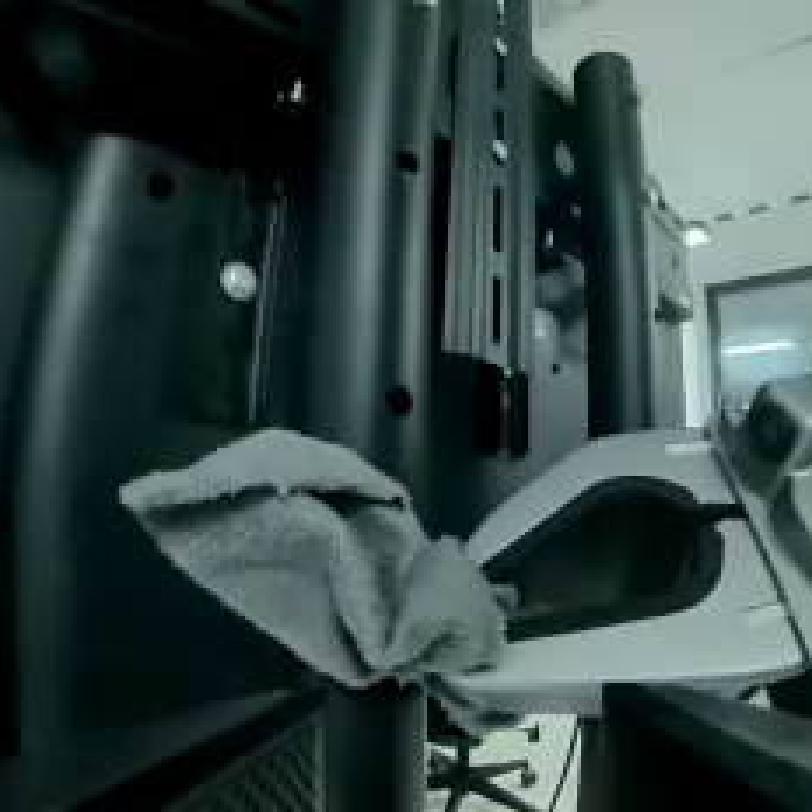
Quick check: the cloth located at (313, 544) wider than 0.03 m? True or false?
True

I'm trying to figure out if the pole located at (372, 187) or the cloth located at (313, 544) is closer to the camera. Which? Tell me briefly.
The cloth is nearer.

